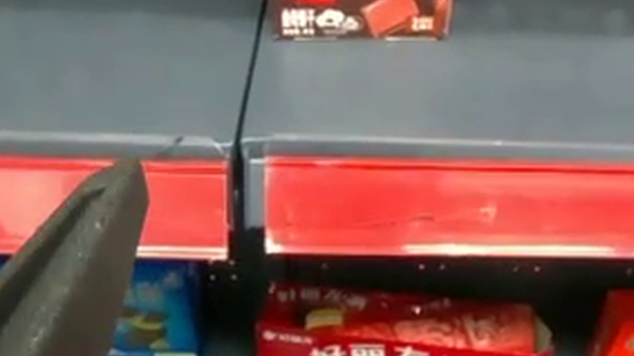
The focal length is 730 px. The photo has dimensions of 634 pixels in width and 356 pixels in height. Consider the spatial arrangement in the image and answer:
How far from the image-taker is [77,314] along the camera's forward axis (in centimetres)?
9.7

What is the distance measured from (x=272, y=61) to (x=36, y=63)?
0.345 feet

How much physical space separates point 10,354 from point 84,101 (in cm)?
24.5

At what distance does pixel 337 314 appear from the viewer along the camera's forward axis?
1.984 feet

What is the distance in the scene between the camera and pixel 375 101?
0.313m

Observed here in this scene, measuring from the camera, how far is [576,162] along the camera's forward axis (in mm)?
288

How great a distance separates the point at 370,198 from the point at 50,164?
0.124 meters

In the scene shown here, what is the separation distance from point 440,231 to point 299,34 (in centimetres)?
12.9

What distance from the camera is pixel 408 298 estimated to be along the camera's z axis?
0.610 meters

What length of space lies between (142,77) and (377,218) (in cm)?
12.6

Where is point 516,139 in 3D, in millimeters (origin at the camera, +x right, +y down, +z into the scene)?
(81, -16, 292)

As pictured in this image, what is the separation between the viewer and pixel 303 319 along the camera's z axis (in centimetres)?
60.3

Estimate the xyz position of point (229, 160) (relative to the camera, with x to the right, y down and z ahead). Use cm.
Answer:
(-3.3, -0.7, 29.0)

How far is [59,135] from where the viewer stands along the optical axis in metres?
0.295

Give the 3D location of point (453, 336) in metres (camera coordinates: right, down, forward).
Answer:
(0.112, 0.129, 0.584)

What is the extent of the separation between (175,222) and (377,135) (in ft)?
0.285

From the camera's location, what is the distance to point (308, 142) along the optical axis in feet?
0.954

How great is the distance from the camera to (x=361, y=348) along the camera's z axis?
59.3 cm
